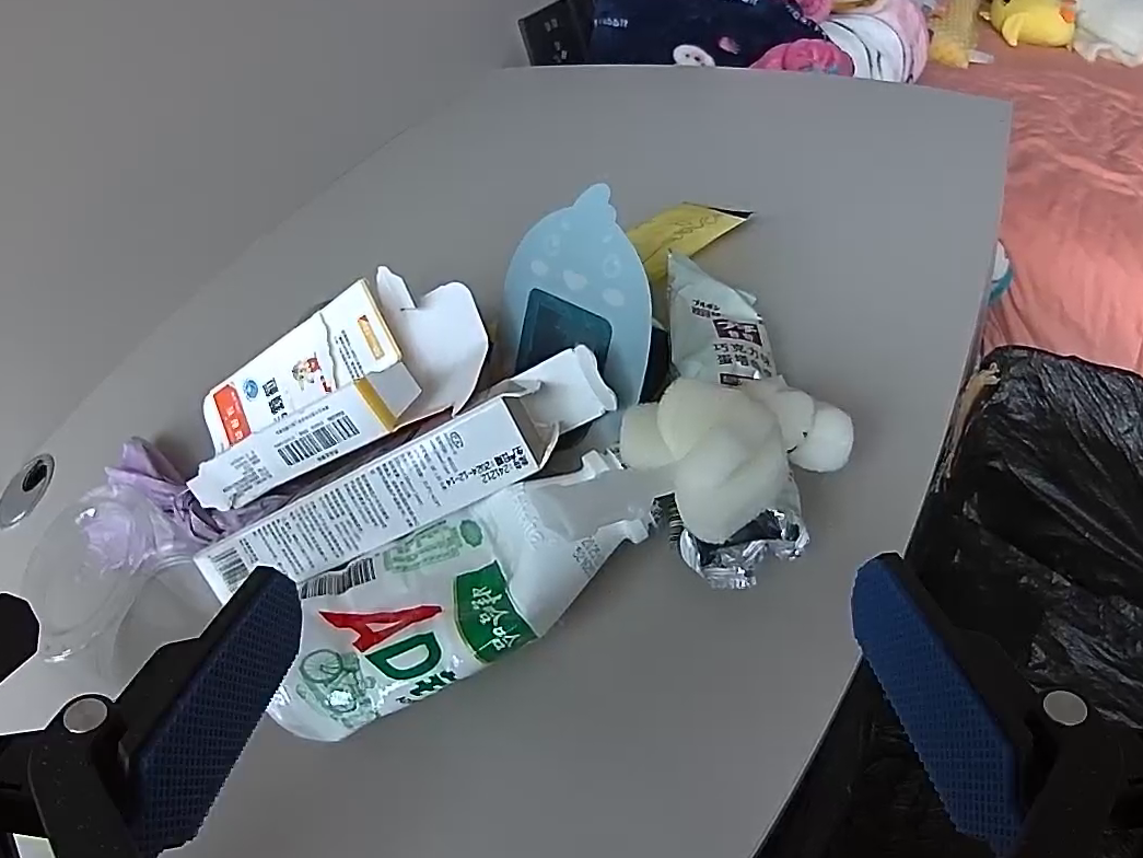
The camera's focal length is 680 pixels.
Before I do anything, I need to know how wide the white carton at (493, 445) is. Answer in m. 0.027 metres, roughly.
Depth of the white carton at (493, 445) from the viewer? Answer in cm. Roughly 21.2 centimetres.
